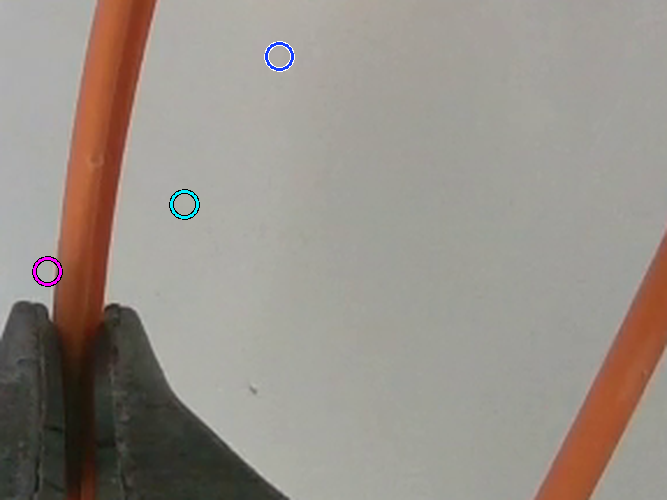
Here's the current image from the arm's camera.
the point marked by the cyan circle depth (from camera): 42.3 cm.
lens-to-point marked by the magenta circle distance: 45.4 cm.
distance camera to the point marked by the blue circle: 40.8 cm.
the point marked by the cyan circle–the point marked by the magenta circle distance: 8.2 cm.
